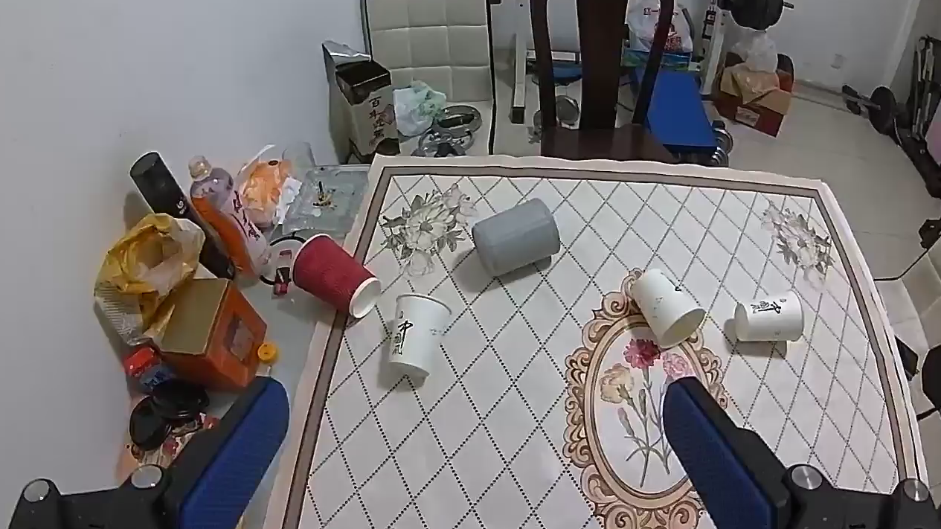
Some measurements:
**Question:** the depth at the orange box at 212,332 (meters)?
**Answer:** 0.482 m

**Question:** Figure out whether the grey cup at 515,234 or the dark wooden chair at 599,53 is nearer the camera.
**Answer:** The grey cup

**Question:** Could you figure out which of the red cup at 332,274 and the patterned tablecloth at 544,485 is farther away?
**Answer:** The red cup

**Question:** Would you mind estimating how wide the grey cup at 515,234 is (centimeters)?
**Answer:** 7.8 cm

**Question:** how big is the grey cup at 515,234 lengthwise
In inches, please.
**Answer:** 4.4 in

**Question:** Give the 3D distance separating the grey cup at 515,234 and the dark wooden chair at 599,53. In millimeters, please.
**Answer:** 855 mm

